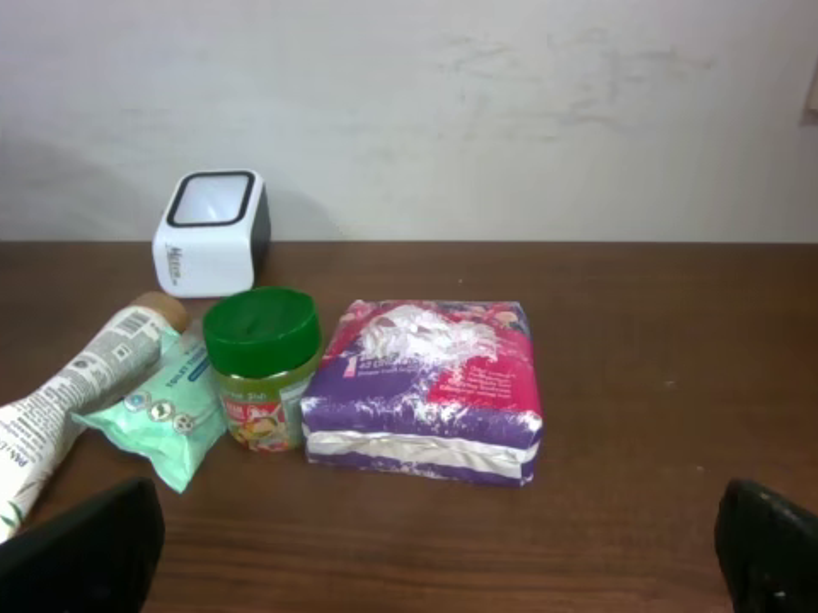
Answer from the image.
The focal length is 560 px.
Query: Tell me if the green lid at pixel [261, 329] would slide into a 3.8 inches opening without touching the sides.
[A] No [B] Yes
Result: [B]
